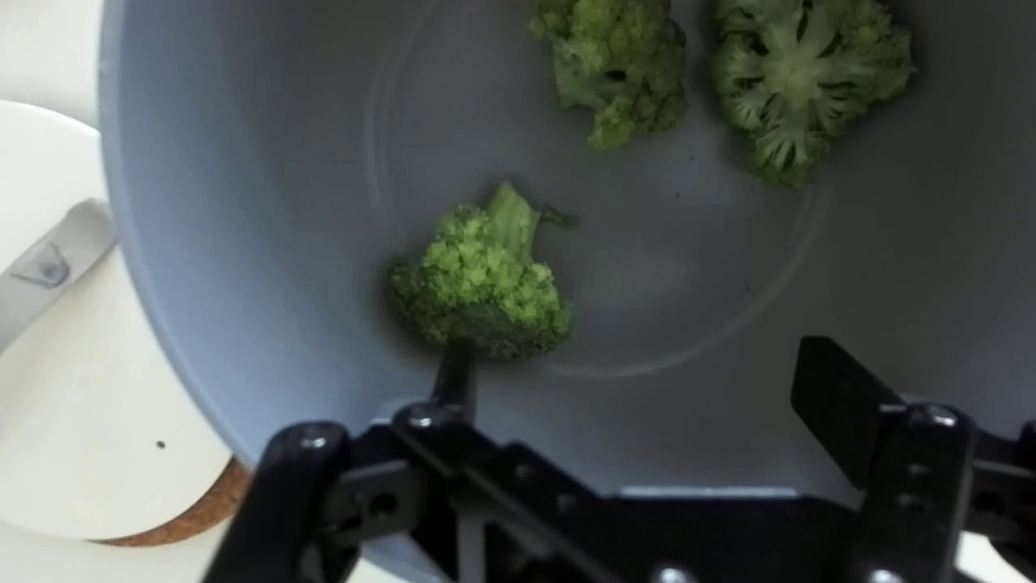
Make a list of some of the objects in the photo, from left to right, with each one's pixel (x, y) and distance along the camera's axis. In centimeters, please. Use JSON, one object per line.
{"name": "knife", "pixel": [39, 278], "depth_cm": 23.6}
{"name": "white round plate", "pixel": [100, 438], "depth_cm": 26.8}
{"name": "brown cork trivet", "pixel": [225, 495], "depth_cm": 28.5}
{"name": "gray bowl", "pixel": [267, 161], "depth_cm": 16.0}
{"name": "green broccoli floret", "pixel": [479, 280], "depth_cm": 17.9}
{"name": "green broccoli floret", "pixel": [624, 61], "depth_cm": 17.4}
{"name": "green broccoli floret", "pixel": [791, 75], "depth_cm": 17.9}

